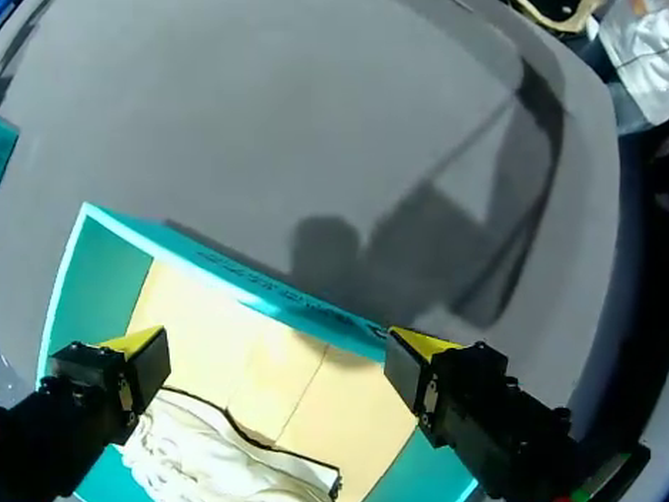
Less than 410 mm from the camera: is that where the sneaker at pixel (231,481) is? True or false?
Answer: True.
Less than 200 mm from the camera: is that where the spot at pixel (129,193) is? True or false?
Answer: False.
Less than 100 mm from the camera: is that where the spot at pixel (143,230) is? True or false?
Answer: False.
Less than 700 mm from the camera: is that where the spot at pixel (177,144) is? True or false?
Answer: True.
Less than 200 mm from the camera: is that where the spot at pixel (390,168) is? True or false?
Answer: False.
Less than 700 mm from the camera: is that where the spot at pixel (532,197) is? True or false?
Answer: True.
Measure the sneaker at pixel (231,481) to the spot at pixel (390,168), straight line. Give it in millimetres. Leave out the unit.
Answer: 358
